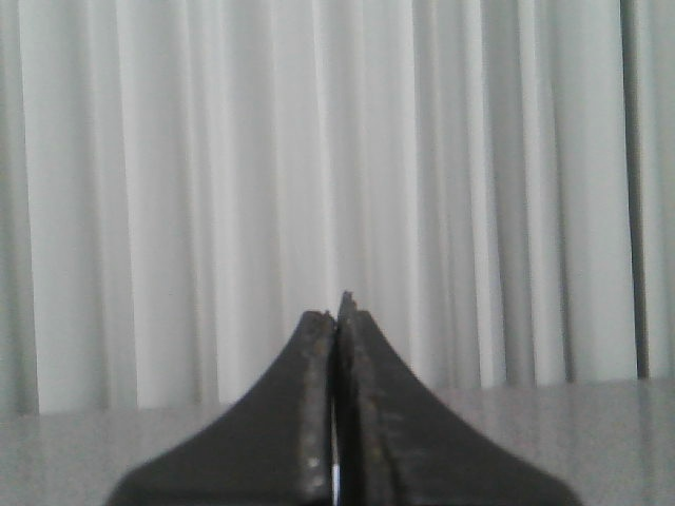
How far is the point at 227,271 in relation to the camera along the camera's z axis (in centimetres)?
79.8

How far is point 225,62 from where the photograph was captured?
784 mm

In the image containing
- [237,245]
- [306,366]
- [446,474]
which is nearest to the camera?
[446,474]

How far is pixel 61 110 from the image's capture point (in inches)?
31.48

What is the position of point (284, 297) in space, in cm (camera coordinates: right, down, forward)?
(-8.5, 10.7, 81.1)

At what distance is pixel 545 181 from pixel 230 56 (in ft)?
1.72

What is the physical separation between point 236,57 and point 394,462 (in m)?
0.81

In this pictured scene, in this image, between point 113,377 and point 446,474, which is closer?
point 446,474

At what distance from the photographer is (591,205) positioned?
2.687 feet

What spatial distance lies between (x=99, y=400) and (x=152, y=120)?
0.44 meters

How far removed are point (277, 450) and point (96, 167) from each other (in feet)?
2.78

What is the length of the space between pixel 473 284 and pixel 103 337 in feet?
1.93

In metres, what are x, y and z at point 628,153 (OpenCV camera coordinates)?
(0.455, -0.120, 0.820)

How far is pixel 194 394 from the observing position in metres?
0.82

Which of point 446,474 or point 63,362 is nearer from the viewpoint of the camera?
point 446,474

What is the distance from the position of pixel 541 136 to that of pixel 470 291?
10.40 inches

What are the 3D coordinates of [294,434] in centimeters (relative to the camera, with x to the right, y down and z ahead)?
(-0.6, 2.7, 6.9)

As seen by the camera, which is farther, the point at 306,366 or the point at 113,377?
the point at 113,377

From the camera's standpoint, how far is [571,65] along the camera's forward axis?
2.673 feet

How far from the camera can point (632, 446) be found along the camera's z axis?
57.0 centimetres

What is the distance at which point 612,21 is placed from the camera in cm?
79.7

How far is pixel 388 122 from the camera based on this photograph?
814 mm

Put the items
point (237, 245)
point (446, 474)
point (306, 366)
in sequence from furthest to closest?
point (237, 245) > point (306, 366) > point (446, 474)
